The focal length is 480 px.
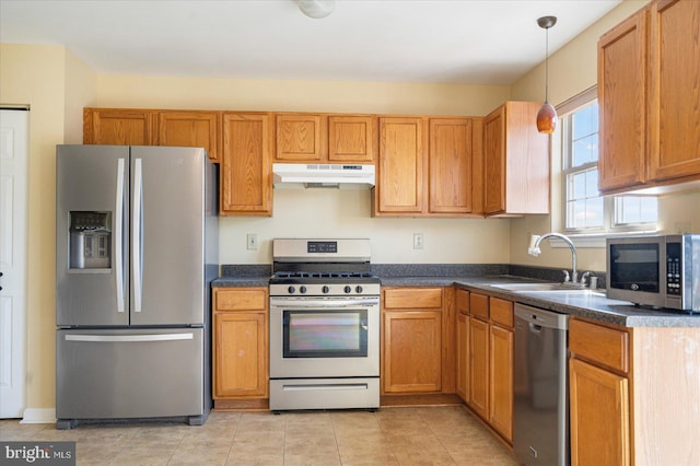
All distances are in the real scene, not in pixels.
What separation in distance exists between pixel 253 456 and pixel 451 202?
2296 millimetres

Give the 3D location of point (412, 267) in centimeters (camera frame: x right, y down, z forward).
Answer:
(53, 29, 405)

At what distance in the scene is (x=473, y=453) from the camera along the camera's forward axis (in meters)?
2.73

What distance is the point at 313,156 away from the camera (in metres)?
3.69

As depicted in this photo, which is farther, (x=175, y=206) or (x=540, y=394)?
(x=175, y=206)

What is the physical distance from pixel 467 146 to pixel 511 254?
1038 mm

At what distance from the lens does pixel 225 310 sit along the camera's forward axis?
338 centimetres

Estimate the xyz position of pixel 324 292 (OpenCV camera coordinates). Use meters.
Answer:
(-0.18, 0.42, 3.40)

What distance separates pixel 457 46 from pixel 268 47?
132cm

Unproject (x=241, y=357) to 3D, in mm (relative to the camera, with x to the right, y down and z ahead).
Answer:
(-769, 878, 3379)

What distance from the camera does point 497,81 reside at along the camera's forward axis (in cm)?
408

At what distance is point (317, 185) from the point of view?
3.84 m

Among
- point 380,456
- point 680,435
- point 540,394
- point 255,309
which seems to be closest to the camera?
point 680,435

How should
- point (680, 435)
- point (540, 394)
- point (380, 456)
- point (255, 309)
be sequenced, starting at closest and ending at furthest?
point (680, 435)
point (540, 394)
point (380, 456)
point (255, 309)

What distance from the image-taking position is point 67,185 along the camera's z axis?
10.1 ft

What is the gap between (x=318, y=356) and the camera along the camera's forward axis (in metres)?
3.39

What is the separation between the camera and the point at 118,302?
307 centimetres

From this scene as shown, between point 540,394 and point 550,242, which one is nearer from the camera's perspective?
point 540,394

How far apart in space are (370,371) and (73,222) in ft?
7.32

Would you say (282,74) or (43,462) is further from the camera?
(282,74)

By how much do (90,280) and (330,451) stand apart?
185 centimetres

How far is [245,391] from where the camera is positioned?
3.38 m

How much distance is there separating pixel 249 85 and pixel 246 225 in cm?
117
